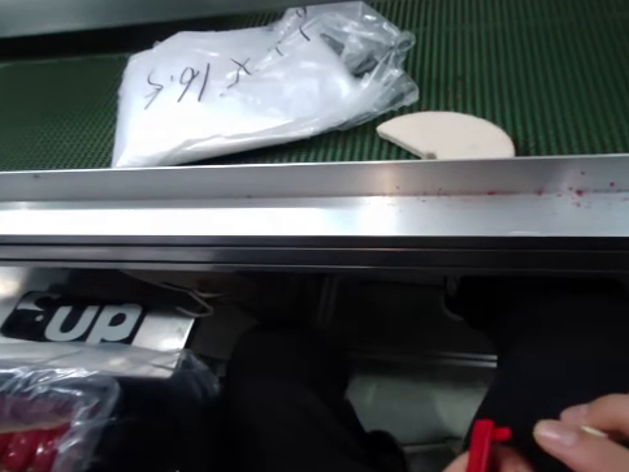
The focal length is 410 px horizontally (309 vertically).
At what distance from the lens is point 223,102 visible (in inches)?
12.53

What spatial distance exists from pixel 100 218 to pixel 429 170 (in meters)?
0.22

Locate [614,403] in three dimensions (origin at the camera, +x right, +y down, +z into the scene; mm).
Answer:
(107, 80, 132)

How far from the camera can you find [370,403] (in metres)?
1.10

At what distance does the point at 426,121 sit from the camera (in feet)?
0.89

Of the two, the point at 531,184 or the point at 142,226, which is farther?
the point at 142,226

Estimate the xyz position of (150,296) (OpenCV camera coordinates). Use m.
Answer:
(-0.205, 0.104, 0.560)

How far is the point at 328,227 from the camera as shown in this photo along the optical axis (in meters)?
0.26

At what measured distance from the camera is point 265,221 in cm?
26.9

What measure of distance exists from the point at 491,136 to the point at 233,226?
0.18 meters

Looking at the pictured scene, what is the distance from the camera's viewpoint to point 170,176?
0.943ft

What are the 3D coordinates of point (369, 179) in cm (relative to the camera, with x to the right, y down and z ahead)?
(3.5, -4.7, 25.6)

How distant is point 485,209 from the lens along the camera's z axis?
23.2cm

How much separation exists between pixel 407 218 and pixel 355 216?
32 millimetres

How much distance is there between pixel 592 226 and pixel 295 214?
17.3 cm

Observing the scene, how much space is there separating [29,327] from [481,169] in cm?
58.5

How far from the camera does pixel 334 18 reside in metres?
0.28

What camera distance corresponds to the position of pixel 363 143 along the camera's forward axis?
29.7 cm

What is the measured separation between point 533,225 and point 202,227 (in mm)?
204
